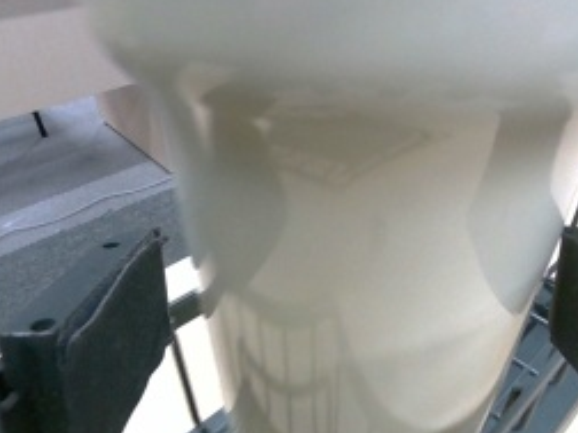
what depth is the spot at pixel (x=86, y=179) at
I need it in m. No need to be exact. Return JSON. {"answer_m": 1.7}
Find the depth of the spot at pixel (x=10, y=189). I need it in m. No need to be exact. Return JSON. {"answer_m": 1.7}
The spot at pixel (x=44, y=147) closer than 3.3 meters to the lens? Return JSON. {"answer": true}
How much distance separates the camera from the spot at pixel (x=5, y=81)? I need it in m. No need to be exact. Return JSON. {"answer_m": 1.3}
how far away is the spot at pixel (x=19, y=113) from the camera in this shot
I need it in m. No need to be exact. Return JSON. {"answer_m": 1.3}
